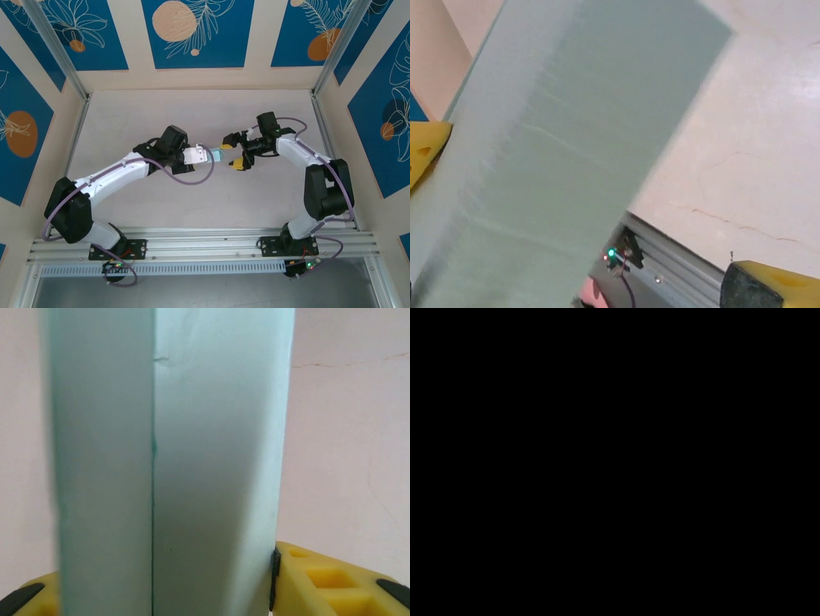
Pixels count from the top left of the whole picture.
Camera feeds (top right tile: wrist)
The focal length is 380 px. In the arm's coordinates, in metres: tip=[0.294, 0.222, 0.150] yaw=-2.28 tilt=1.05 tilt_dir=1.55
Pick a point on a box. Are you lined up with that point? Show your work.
Box: at (571, 151)
Spot straight below the gripper: (573, 270)
Offset right in the picture ≈ -0.019 m
Offset up in the picture ≈ 0.021 m
Picture right, in the arm's axes = (cos(yaw), sin(yaw)) = (cos(-2.28), sin(-2.28)) = (-0.651, -0.759)
Picture up, in the arm's axes = (-sin(yaw), cos(yaw)) = (0.759, -0.651)
Move = offset right × picture right + offset up × picture up = -0.019 × (-0.651, -0.759) + 0.021 × (0.759, -0.651) = (0.028, 0.001) m
New position = tip + move = (0.294, 0.222) + (0.028, 0.001) = (0.322, 0.223) m
Length of the move = √(0.028² + 0.001²) = 0.028 m
Lined up (within 0.02 m)? 0.028 ≥ 0.02, so no
